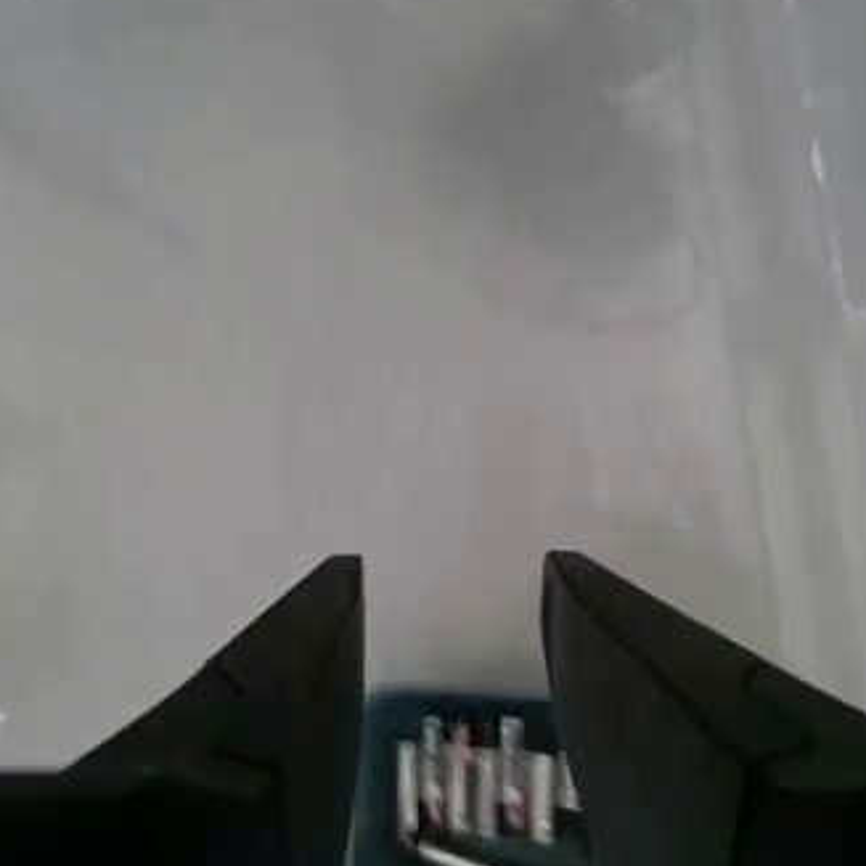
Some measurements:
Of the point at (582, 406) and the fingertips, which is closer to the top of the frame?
The point at (582, 406).
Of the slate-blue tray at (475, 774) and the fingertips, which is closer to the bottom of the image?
The slate-blue tray at (475, 774).
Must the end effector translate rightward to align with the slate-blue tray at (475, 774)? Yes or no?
Yes.
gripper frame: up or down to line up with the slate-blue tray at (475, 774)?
Down.
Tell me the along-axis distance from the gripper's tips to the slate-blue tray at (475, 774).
~16.2 cm.
